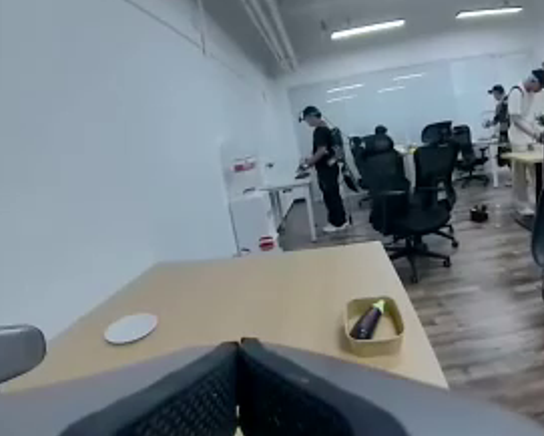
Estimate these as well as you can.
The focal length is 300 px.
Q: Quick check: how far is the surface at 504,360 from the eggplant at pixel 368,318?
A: About 1.20 meters.
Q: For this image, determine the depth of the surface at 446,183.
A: About 2.47 meters.
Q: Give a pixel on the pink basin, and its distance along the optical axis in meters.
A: I don't see the pink basin anywhere in the frame.
